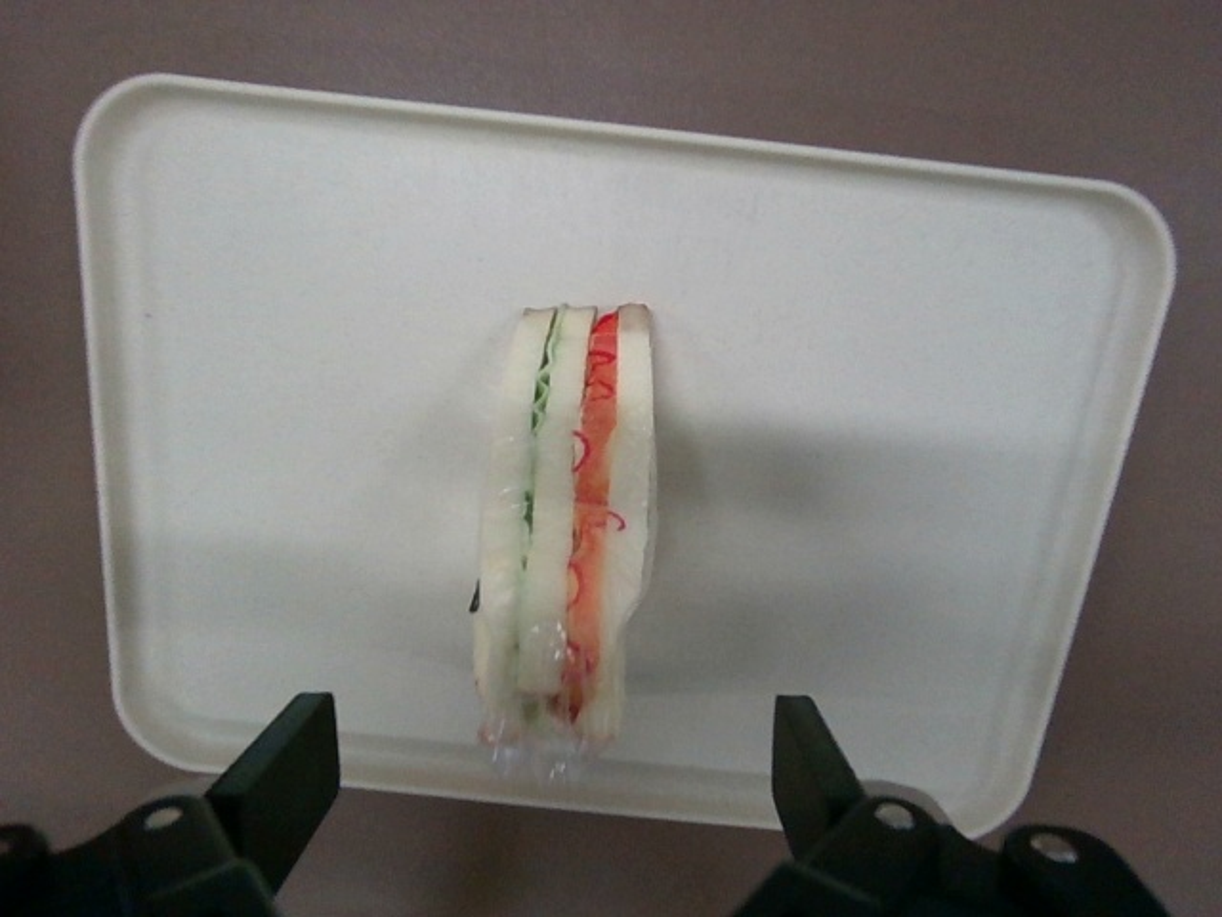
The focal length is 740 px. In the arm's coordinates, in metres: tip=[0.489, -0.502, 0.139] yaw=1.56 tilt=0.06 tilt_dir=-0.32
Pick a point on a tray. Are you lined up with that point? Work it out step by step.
Tray: pixel (879, 478)
Where the gripper would land: (571, 638)
Offset right in the image ≈ 0.112 m
Offset up in the image ≈ 0.019 m
Image right, in the arm's axes = (cos(yaw), sin(yaw)) = (cos(1.56), sin(1.56)) = (0.011, 1.000)
Image up, in the arm's axes = (-sin(yaw), cos(yaw)) = (-1.000, 0.011)
Move = offset right × image right + offset up × image up = 0.112 × (0.011, 1.000) + 0.019 × (-1.000, 0.011) = (-0.018, 0.112) m
New position = tip + move = (0.489, -0.502) + (-0.018, 0.112) = (0.471, -0.390) m
Length of the move = √((-0.018)² + 0.112²) = 0.113 m
Lined up (within 0.02 m)? 0.113 ≥ 0.02, so no
